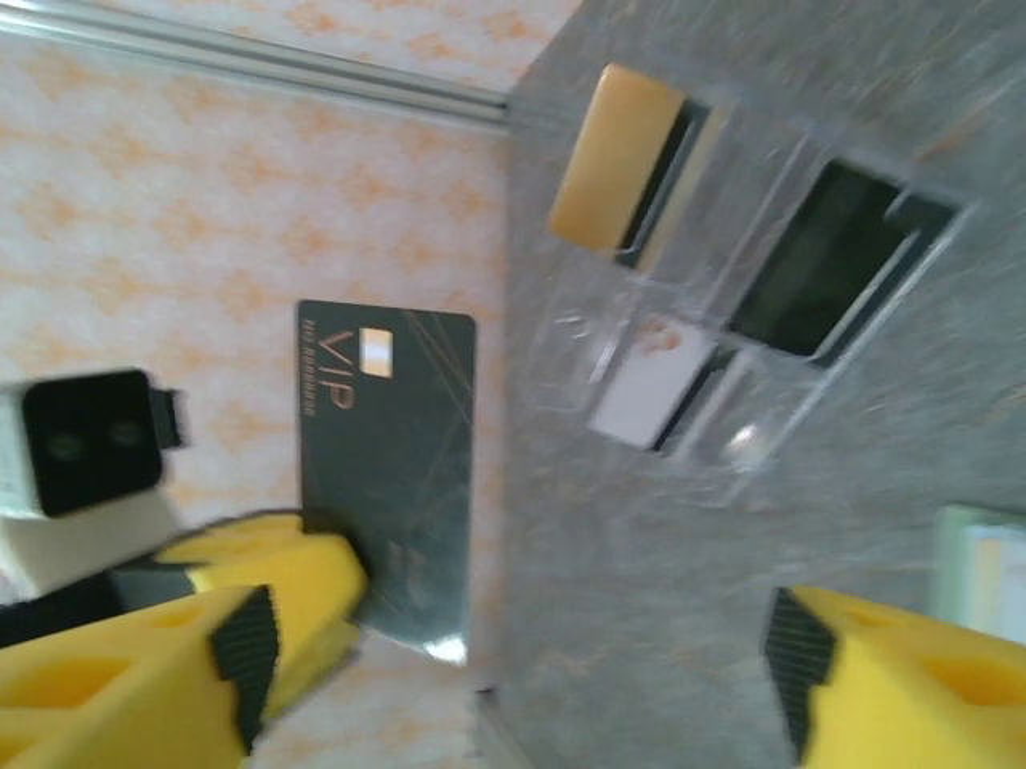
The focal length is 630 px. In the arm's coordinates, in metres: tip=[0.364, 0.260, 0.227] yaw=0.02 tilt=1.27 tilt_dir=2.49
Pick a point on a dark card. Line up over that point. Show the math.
Dark card: pixel (388, 465)
Spot straight below the gripper: right of the image
Gap right in the image ≈ -0.064 m
Gap up in the image ≈ 0.025 m
Image right, in the arm's axes = (cos(yaw), sin(yaw)) = (cos(0.02), sin(0.02)) = (1.000, 0.020)
Image up, in the arm's axes = (-sin(yaw), cos(yaw)) = (-0.020, 1.000)
Move = gap right × image right + gap up × image up = -0.064 × (1.000, 0.020) + 0.025 × (-0.020, 1.000) = (-0.065, 0.024) m
Goal = tip + move = (0.364, 0.260) + (-0.065, 0.024) = (0.299, 0.284) m
Length of the move = √((-0.065)² + 0.024²) = 0.069 m
Lined up before the move (within 0.02 m)? 0.069 ≥ 0.02, so no
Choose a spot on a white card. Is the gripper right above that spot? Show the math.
White card: pixel (650, 393)
Spot straight below the gripper: right of the image
Gap right in the image ≈ -0.200 m
Gap up in the image ≈ 0.073 m
Image right, in the arm's axes = (cos(yaw), sin(yaw)) = (cos(0.02), sin(0.02)) = (1.000, 0.020)
Image up, in the arm's axes = (-sin(yaw), cos(yaw)) = (-0.020, 1.000)
Move = gap right × image right + gap up × image up = -0.200 × (1.000, 0.020) + 0.073 × (-0.020, 1.000) = (-0.201, 0.069) m
Goal = tip + move = (0.364, 0.260) + (-0.201, 0.069) = (0.163, 0.329) m
Length of the move = √((-0.201)² + 0.069²) = 0.213 m
Lined up (within 0.02 m)? 0.213 ≥ 0.02, so no
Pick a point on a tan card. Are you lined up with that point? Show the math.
Tan card: pixel (618, 152)
Spot straight below the gripper: right of the image
Gap right in the image ≈ -0.142 m
Gap up in the image ≈ 0.177 m
Image right, in the arm's axes = (cos(yaw), sin(yaw)) = (cos(0.02), sin(0.02)) = (1.000, 0.020)
Image up, in the arm's axes = (-sin(yaw), cos(yaw)) = (-0.020, 1.000)
Move = gap right × image right + gap up × image up = -0.142 × (1.000, 0.020) + 0.177 × (-0.020, 1.000) = (-0.146, 0.174) m
Goal = tip + move = (0.364, 0.260) + (-0.146, 0.174) = (0.218, 0.434) m
Length of the move = √((-0.146)² + 0.174²) = 0.227 m
Lined up (within 0.02 m)? 0.227 ≥ 0.02, so no
